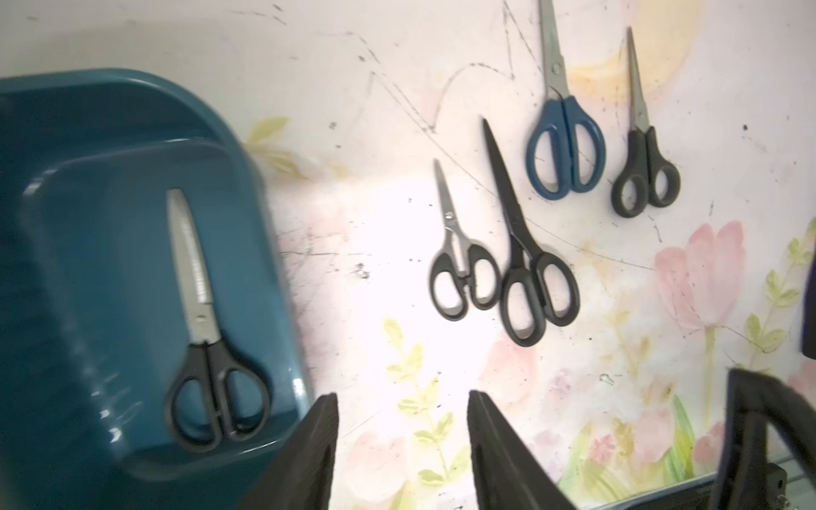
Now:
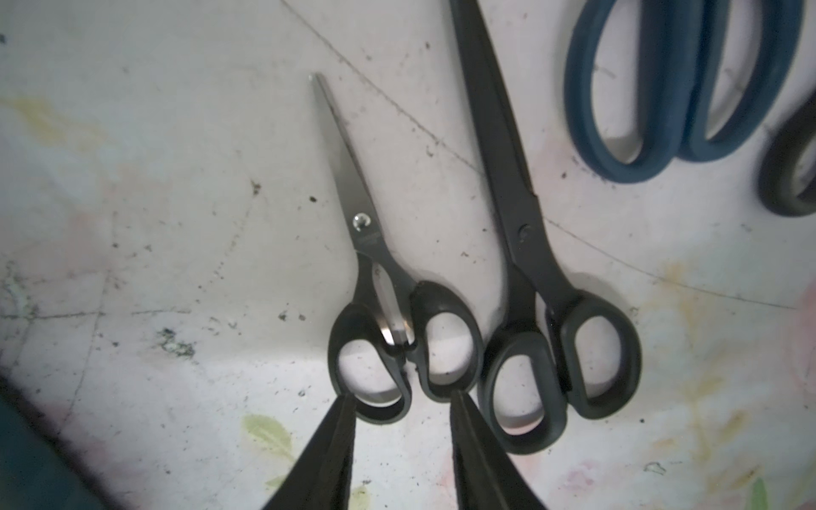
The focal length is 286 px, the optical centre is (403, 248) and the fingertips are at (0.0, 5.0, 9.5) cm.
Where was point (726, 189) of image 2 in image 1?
[599, 206]
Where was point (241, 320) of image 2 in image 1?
[393, 260]
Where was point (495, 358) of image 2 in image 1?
[506, 283]
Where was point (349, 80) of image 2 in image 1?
[447, 161]
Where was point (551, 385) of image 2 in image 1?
[535, 301]
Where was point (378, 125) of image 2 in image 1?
[456, 177]
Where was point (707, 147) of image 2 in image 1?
[583, 186]
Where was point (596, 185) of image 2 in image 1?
[544, 203]
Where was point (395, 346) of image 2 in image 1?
[460, 277]
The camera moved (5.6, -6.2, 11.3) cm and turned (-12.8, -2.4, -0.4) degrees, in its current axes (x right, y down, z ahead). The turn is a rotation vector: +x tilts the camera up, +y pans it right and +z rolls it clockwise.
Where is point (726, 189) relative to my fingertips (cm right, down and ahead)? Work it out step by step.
Match in image 1: (599, 206)
Lens distortion: small
Without the rotation = (599, 206) rotated by (12.8, 2.4, 0.4) degrees = (631, 136)
Disparity in x = 631 - 726 = -95 px
Pixels from centre = 631 - 403 = 228 px
Depth = (focal length * move right - pixels from centre * move ahead) / disparity = (286 * 5.6 - 228 * 11.3) / (-95) = (1601.6 - 2576.4) / (-95) = -974.8 / (-95) = 10.3 cm
Right of the camera = (x - centre x) * depth / focal length = (726 - 403) * 10.3 / 286 = 11.6 cm
Down from the camera = (y - centre y) * depth / focal length = (189 - 248) * 10.3 / 286 = -2.1 cm
Offset = (right, down, depth) - fingertips = (11.6, -2.1, 10.3) - (0.0, 5.0, 9.5) = (11.6, -7.1, 0.8) cm
Would the fingertips close on that exact spot? no
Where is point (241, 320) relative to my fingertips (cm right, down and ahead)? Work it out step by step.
Match in image 1: (393, 260)
Lens distortion: small
Without the rotation = (393, 260) rotated by (12.8, 2.4, 0.4) degrees = (405, 195)
Disparity in x = 405 - 241 = 164 px
Pixels from centre = 405 - 403 = 2 px
Depth = (focal length * move right - pixels from centre * move ahead) / disparity = (286 * 5.6 - 2 * 11.3) / 164 = (1601.6 - 22.6) / 164 = 1579 / 164 = 9.6 cm
Right of the camera: about -5.4 cm
Down from the camera: about 2.2 cm
Offset = (right, down, depth) - fingertips = (-5.4, 2.2, 9.6) - (0.0, 5.0, 9.5) = (-5.4, -2.8, 0.1) cm
Would the fingertips close on that exact spot? no
